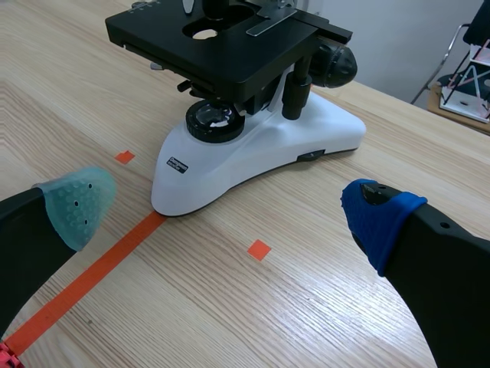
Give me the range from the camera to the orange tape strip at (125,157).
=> About 15.6 in
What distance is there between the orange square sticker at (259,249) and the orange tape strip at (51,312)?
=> About 8.1 in
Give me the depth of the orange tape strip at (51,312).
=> About 10.7 in
